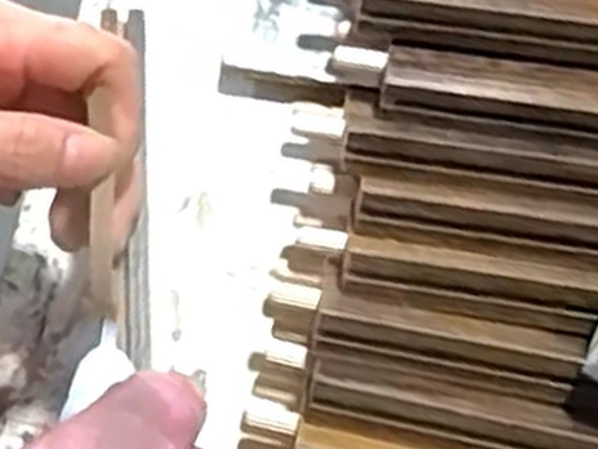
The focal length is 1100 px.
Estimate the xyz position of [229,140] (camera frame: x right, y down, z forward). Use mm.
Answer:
(-27, -32, 425)

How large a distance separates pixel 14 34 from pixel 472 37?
168mm

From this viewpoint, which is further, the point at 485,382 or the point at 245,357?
the point at 245,357

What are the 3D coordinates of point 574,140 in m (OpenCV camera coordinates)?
(0.089, -0.027, 0.374)

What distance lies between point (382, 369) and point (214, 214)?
106 millimetres

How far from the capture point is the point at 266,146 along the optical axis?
424mm

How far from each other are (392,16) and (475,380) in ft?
0.428

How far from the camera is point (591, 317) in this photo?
0.345 m

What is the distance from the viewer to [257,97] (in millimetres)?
430

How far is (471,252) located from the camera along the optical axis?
0.359 metres

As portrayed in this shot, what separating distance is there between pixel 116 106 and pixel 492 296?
0.429 feet

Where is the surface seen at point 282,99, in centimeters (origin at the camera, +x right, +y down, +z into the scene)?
(-0.7, -4.8, 43.0)

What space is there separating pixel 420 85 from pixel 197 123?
97mm

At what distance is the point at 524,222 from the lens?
0.355 m

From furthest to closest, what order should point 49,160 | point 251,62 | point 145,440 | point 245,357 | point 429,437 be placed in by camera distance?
point 251,62
point 245,357
point 429,437
point 49,160
point 145,440

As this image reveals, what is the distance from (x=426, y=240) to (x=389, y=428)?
0.065 m

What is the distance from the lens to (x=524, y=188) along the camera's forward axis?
36.6 centimetres

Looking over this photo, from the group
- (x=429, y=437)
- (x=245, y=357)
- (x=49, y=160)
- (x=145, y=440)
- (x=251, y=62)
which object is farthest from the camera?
(x=251, y=62)

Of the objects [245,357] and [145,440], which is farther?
[245,357]

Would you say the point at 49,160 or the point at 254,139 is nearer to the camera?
the point at 49,160

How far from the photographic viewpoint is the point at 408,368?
1.105 ft

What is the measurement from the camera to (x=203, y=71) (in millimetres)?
433

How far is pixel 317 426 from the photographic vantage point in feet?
1.074
